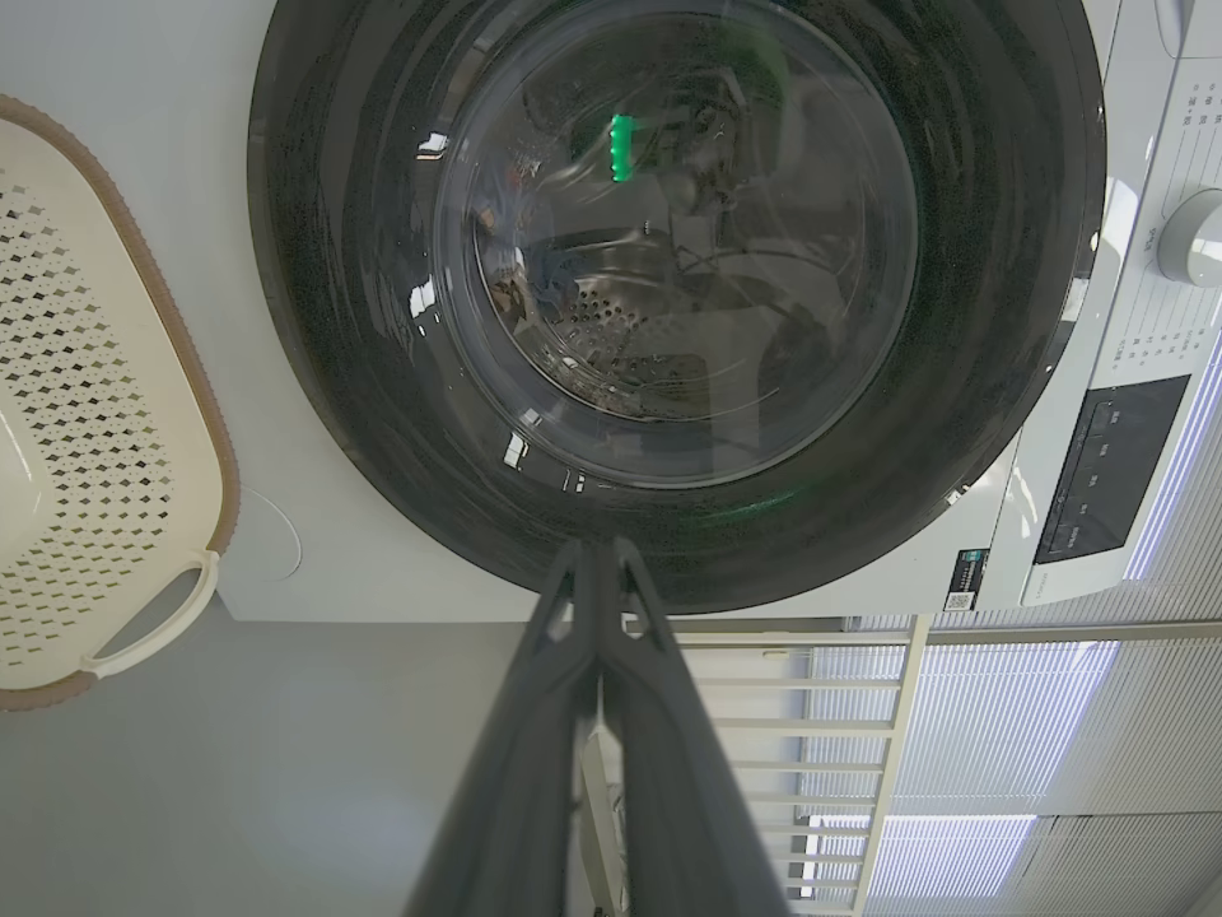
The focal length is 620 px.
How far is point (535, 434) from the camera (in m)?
0.443
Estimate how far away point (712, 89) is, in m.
0.356
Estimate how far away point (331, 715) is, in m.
0.773
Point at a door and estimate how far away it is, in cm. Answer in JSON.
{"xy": [373, 381], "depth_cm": 38.5}
